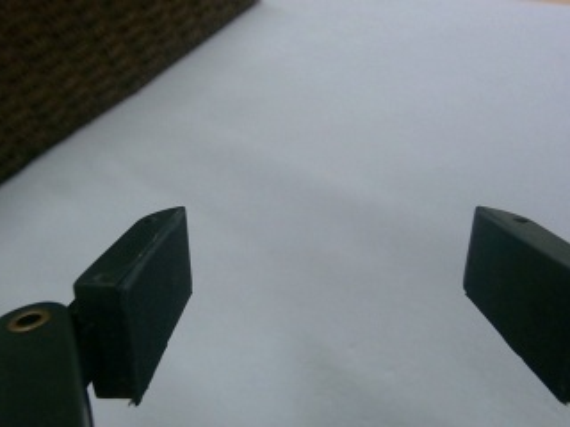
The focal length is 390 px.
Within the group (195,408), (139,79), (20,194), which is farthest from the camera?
(139,79)

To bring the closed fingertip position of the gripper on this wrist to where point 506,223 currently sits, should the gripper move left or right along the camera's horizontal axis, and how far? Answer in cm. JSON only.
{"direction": "right", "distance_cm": 4.0}

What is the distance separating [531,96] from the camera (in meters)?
0.255

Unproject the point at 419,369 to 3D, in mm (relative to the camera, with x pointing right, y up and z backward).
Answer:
(61, -71, -174)

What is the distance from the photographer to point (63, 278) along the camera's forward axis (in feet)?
0.841

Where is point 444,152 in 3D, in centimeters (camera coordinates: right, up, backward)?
(10.2, 3.9, -24.5)

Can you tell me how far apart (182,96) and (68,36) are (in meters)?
0.100

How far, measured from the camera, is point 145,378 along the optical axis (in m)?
0.072

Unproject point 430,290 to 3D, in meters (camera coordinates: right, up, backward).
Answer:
(0.073, -0.039, -0.194)

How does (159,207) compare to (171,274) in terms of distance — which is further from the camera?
(159,207)

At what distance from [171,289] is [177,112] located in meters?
0.285

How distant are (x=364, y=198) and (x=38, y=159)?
293 mm

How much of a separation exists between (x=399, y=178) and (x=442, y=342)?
4.06 inches

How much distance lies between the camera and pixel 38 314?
66 mm

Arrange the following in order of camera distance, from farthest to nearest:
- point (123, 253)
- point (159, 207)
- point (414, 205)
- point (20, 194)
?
point (20, 194) → point (159, 207) → point (414, 205) → point (123, 253)

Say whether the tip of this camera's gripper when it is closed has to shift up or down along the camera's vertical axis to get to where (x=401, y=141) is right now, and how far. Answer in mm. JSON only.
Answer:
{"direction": "up", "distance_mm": 55}

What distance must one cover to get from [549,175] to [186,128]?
261 millimetres

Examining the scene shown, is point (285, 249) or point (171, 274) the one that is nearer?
point (171, 274)

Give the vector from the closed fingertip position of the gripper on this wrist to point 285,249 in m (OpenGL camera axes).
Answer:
(-0.010, -0.015, -0.117)

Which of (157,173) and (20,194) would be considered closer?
(157,173)

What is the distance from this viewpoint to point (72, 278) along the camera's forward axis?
25.5cm

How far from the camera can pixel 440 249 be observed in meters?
0.206

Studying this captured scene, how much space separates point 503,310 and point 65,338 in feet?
0.291

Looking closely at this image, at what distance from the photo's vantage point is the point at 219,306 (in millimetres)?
217

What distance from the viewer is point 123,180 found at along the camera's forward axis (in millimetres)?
302

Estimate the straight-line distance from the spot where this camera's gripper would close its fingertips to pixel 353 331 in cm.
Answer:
9.7

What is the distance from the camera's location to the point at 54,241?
0.280 m
